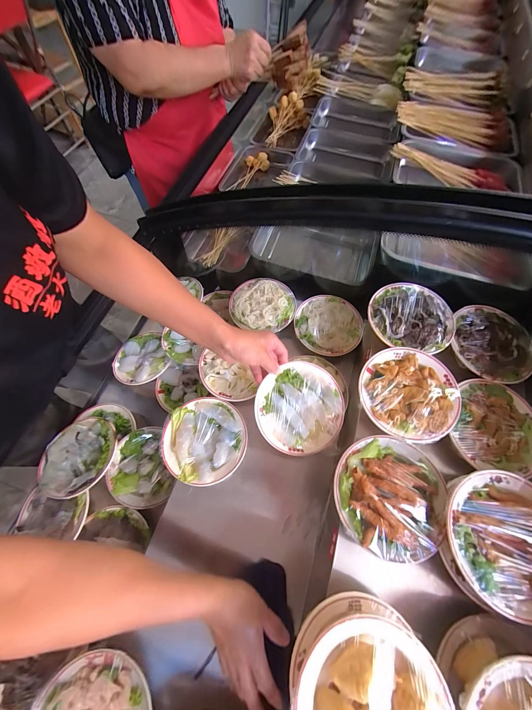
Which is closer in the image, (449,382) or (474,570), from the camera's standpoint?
(474,570)

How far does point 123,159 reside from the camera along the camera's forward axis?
0.849m

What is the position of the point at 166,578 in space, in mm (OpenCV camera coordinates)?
(-123, 277, 325)

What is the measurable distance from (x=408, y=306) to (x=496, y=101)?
2.464 feet

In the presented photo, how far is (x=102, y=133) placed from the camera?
0.810 m

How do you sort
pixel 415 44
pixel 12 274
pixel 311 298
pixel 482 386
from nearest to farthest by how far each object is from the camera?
1. pixel 12 274
2. pixel 482 386
3. pixel 311 298
4. pixel 415 44

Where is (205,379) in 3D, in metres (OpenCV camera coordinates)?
(-0.121, 0.048, 0.521)

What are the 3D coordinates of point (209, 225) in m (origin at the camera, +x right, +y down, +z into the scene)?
(-0.118, -0.269, 0.544)

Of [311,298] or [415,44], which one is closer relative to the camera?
[311,298]

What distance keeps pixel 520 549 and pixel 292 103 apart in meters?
1.541

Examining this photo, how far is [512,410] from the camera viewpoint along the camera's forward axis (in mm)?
415

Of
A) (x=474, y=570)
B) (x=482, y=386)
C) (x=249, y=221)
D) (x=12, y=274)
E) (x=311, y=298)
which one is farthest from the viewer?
(x=311, y=298)

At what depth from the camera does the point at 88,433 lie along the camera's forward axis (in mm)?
547

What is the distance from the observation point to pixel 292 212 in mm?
443

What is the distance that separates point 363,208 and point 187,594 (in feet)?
1.930

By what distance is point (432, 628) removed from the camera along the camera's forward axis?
34.9 cm

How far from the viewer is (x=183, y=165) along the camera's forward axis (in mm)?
852

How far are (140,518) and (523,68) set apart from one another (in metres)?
1.481

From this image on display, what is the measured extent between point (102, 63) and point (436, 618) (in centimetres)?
126.0

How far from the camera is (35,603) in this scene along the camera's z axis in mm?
251

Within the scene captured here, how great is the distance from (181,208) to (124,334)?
0.372m

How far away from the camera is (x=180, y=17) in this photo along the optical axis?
66.1cm
